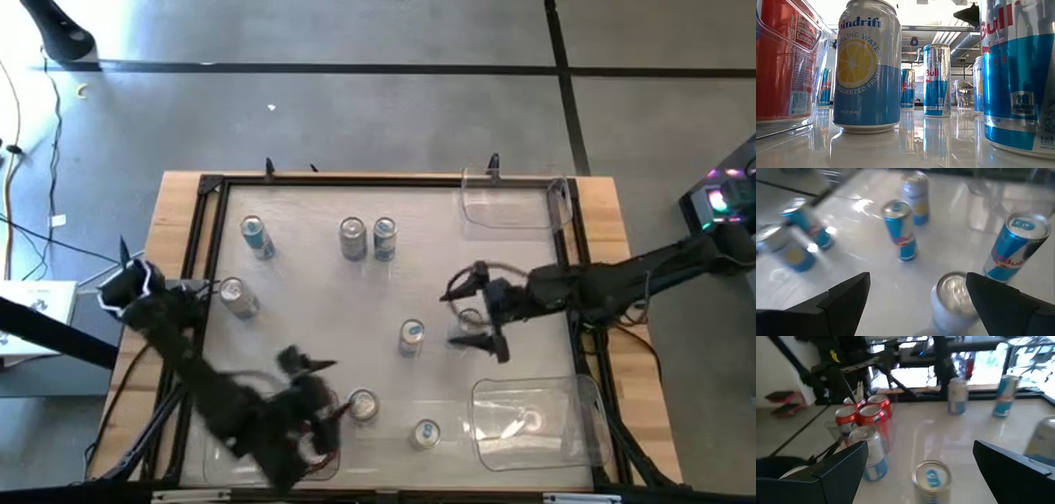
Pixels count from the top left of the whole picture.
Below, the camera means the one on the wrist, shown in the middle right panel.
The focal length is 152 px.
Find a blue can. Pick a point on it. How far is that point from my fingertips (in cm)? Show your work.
Where the fingertips would meet: at (920, 279), depth ≈ 11.0 cm
Blue can: at (1014, 248), depth ≈ 20.8 cm
Forward = object depth - fingertip depth = 20.8 - 11.0 = 9.8 cm
Right of the fingertips ≈ 13.9 cm
Down from the fingertips ≈ -2.6 cm
Total distance = √(forward² + right² + down²) = √(9.8² + 13.9² + (-2.6)²) = 17.2 cm
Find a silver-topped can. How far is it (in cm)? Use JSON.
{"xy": [956, 301], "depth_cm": 17.4}
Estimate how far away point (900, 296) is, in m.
0.31
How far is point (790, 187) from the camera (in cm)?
269.0
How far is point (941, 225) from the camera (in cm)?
41.5
